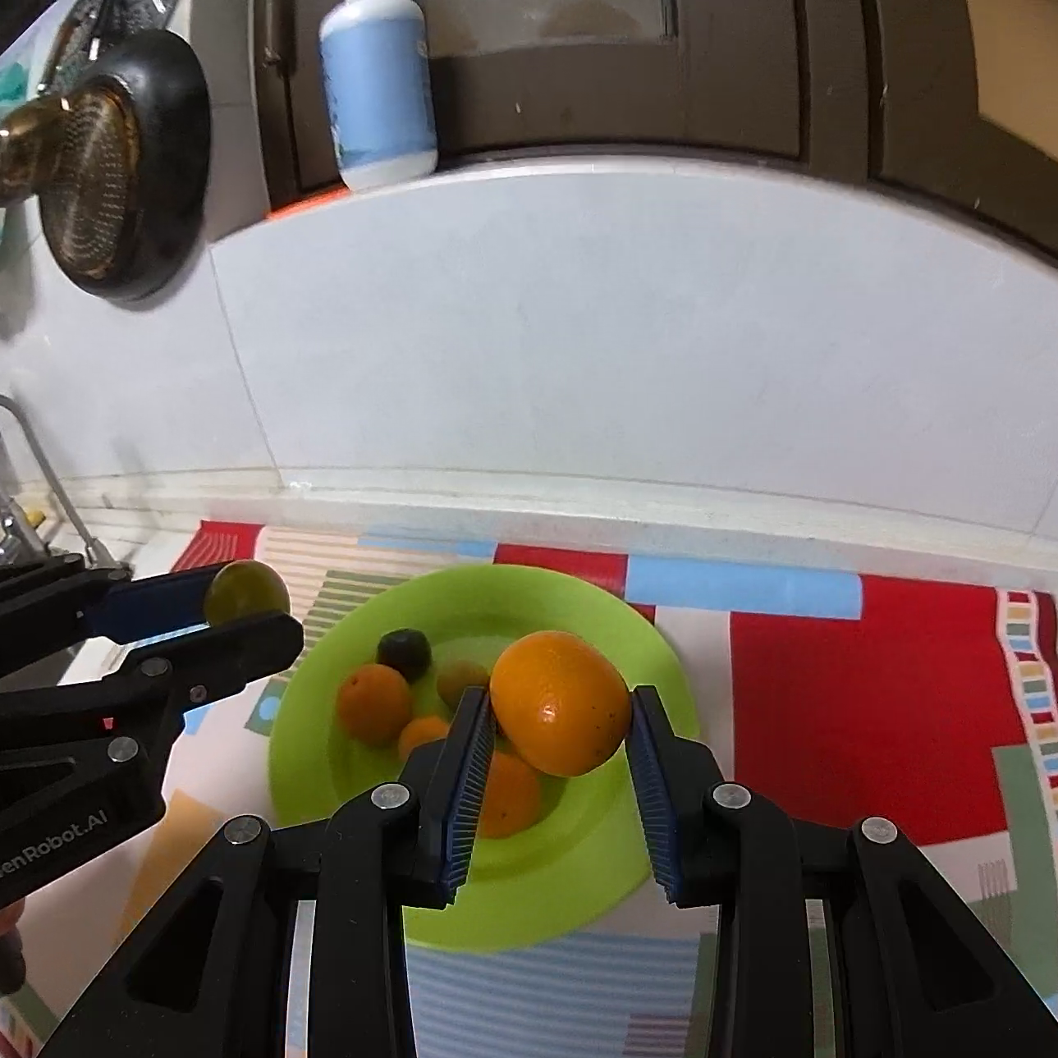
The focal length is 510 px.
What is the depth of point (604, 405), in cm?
27.5
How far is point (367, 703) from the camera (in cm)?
22.6
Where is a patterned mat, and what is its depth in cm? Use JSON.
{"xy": [881, 698], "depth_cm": 24.2}
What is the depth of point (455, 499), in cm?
32.9
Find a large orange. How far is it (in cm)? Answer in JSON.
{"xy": [561, 715], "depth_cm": 9.7}
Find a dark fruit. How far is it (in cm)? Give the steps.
Position in the image: (405, 649)
Endpoints: (382, 636), (429, 666)
Span in the image = √((429 - 382)² + (666 - 636)²) = 56 px
Physical span ≈ 3.0 cm
Distance from the camera = focal length · physical span / span in the image = 510 · 3.0 / 56 = 27.3 cm
